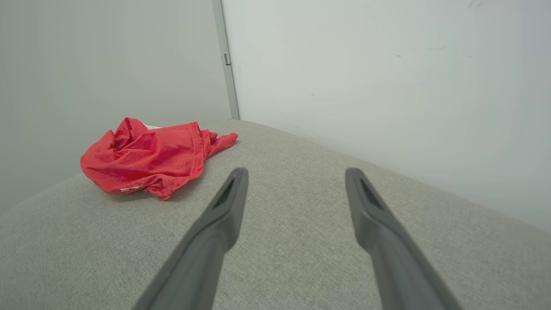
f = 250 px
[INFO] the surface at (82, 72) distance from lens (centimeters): 58.1
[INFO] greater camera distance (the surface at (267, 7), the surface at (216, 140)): surface at (267, 7)
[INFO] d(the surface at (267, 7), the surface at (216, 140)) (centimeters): 39.9
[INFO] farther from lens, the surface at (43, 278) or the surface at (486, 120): surface at (486, 120)
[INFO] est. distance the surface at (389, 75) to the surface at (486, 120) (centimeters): 19.3
